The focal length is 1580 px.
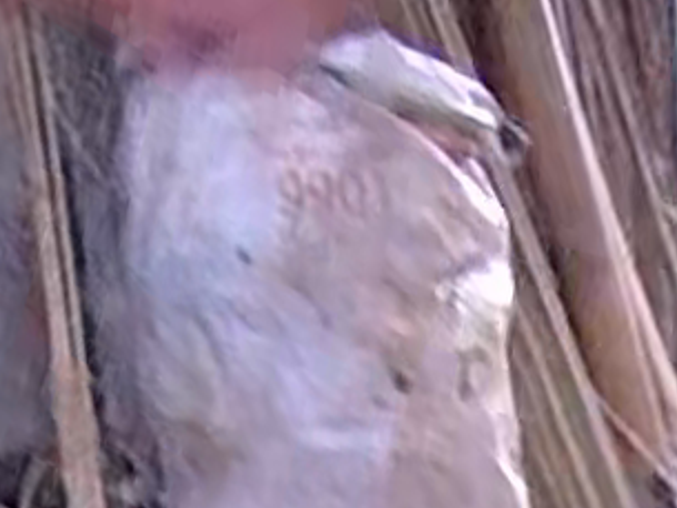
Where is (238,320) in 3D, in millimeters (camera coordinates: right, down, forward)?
(-112, 75, 1791)

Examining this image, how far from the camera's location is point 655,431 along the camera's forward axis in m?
2.913

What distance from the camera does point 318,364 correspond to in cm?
173.8

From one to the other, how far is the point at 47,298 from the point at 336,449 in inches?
21.04

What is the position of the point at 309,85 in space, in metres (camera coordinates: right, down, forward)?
(-0.031, -0.186, 1.773)

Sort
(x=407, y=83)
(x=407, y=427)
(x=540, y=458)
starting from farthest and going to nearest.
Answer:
(x=540, y=458), (x=407, y=83), (x=407, y=427)

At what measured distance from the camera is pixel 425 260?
1824 millimetres

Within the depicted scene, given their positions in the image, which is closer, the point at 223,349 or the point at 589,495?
the point at 223,349

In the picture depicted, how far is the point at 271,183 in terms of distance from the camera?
69.75 inches

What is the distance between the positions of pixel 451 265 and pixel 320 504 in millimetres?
321

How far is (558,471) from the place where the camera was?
2.762 meters

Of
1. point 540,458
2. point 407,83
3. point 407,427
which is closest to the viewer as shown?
point 407,427

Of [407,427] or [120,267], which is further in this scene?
[120,267]

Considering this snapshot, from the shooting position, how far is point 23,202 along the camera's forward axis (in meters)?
2.084

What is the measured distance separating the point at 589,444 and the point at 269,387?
4.026 ft

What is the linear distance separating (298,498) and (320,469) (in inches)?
1.75

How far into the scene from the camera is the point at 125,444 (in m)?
1.890

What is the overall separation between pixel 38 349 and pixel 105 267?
0.628ft

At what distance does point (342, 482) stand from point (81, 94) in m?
0.604

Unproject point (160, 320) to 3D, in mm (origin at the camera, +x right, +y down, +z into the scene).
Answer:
(-207, 79, 1874)

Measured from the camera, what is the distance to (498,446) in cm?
185.3

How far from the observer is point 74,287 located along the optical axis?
201.3 centimetres

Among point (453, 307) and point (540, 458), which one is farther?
point (540, 458)
